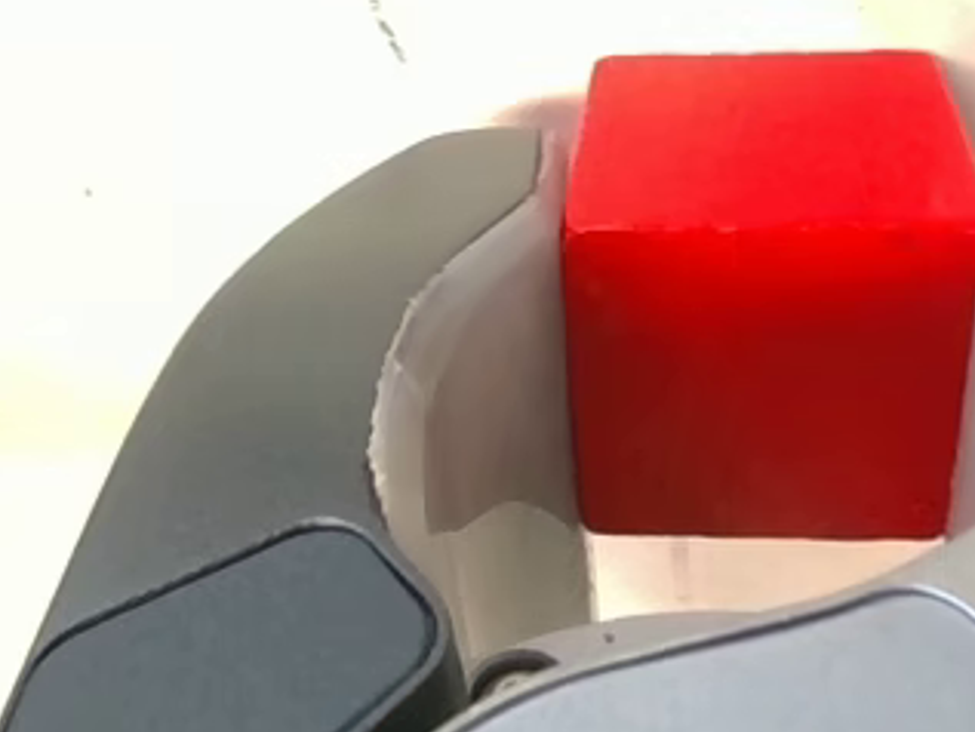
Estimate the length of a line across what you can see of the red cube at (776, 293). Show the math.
True size ≈ 4.9 cm
Edges: (776, 56), (776, 536)
Apparent size = 536 − 56 = 480 px
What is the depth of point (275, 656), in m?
0.067
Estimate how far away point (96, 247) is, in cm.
16.2
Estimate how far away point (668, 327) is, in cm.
10.7
